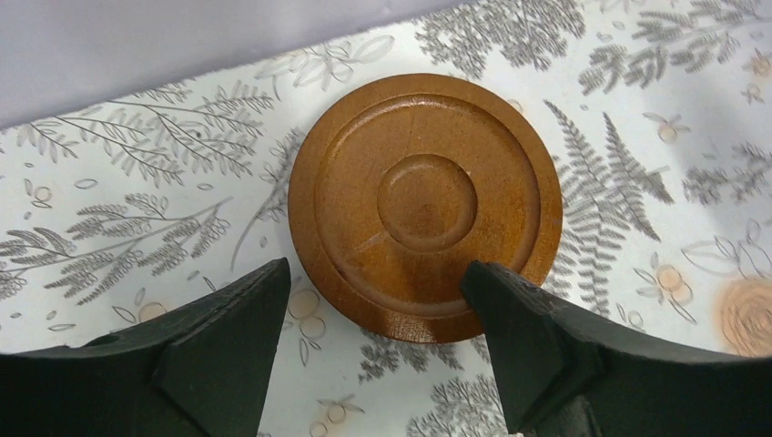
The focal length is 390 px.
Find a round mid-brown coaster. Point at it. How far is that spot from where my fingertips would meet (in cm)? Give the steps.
Where the fingertips would meet: pixel (382, 272), depth ≈ 14.9 cm
Round mid-brown coaster: pixel (424, 187), depth ≈ 16.1 cm
Forward = object depth - fingertip depth = 16.1 - 14.9 = 1.2 cm
Right of the fingertips ≈ 1.7 cm
Down from the fingertips ≈ -3.3 cm
Distance = √(forward² + right² + down²) = √(1.2² + 1.7² + (-3.3)²) = 3.9 cm
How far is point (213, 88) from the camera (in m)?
0.169
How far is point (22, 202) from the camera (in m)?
0.155
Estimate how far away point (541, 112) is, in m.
0.177
